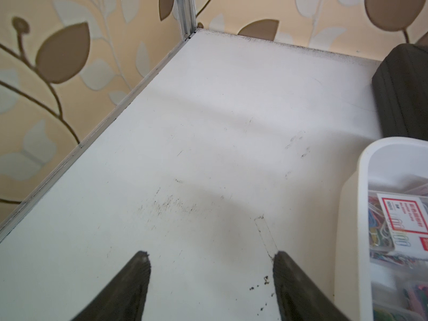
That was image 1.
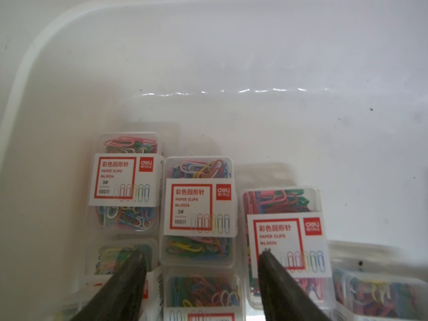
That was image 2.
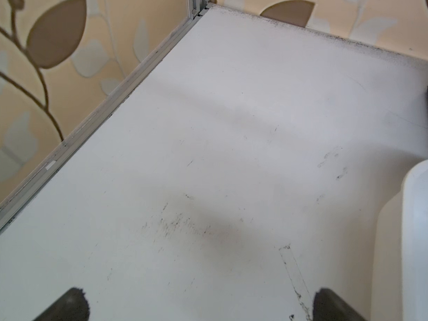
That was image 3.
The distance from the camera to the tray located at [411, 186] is 21cm.
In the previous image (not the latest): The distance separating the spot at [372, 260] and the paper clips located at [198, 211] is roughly 13cm.
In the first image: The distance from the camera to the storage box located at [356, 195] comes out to 16cm.
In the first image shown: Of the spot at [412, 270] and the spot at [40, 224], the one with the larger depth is the spot at [40, 224].
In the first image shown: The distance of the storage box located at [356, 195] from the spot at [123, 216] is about 26cm.
